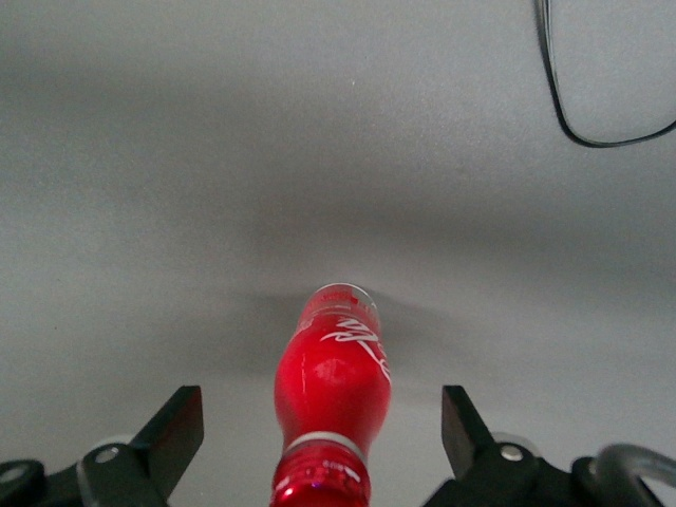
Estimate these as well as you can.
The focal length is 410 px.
Query: On the wrist camera, does the arm need to shift up or down to be pointed dead at the coke bottle at <332, 380>?
Result: up
Query: Where does the coke bottle at <332, 380> sit laterally compared with the fingertips? Report lengths in centimeters.
Result: right: 0.6cm
